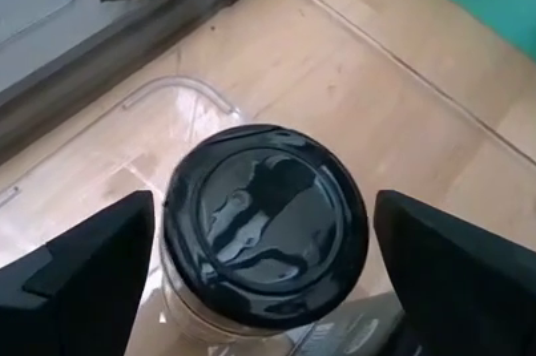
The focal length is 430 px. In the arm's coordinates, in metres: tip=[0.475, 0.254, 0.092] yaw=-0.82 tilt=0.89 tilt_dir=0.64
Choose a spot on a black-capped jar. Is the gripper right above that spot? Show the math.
Black-capped jar: at (265, 223)
Spot straight below the gripper: (261, 216)
Gap right in the picture: about -0.004 m
Gap up in the picture: about -0.010 m
Picture right, in the arm's axes = (cos(yaw), sin(yaw)) = (cos(-0.82), sin(-0.82)) = (0.682, -0.731)
Picture up, in the arm's axes = (-sin(yaw), cos(yaw)) = (0.731, 0.682)
Move = gap right * picture right + gap up * picture up = -0.004 * (0.682, -0.731) + (-0.010) * (0.731, 0.682) = (-0.010, -0.004) m
Goal = tip + move = (0.475, 0.254) + (-0.010, -0.004) = (0.465, 0.250) m
Distance to move = sqrt((-0.010)^2 + (-0.004)^2) = 0.011 m
Lined up (within 0.02 m)? 0.011 < 0.02, so yes
